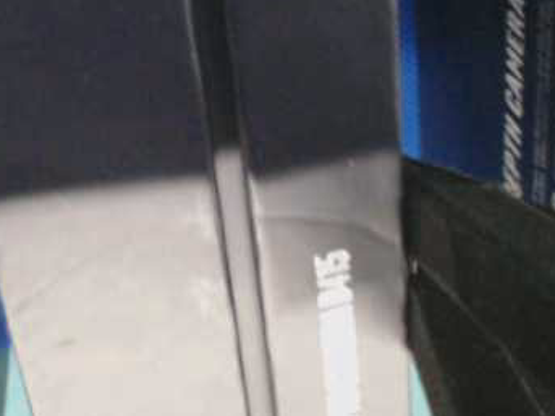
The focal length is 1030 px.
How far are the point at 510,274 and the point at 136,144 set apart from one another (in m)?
0.046

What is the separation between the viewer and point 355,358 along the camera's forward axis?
0.493 ft

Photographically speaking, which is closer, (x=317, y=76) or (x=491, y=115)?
(x=317, y=76)

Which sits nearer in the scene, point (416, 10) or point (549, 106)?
point (549, 106)

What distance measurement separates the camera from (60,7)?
0.113 m

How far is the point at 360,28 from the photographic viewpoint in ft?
0.396

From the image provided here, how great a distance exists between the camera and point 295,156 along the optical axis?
0.130m

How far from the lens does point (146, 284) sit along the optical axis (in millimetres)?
137

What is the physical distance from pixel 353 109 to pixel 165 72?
0.024 meters

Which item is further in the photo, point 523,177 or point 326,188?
point 523,177

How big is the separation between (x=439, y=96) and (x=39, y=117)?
112 millimetres

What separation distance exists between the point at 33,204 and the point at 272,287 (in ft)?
0.113

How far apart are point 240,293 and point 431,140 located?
95 mm

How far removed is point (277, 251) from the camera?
0.138m

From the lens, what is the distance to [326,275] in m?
0.141

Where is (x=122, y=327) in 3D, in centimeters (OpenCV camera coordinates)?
(-2.1, 1.6, 14.0)

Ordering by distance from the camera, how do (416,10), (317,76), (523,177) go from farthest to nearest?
(416,10) → (523,177) → (317,76)

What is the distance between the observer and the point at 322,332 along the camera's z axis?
14.7cm

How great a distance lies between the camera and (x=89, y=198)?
0.419ft

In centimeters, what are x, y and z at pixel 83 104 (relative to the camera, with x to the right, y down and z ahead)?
(-2.3, -1.2, 12.0)

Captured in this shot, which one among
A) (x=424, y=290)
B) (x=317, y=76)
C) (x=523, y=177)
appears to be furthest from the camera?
(x=523, y=177)

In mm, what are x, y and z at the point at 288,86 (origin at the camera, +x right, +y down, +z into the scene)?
(1, -15, 124)

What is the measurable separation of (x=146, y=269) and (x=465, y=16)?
0.272ft
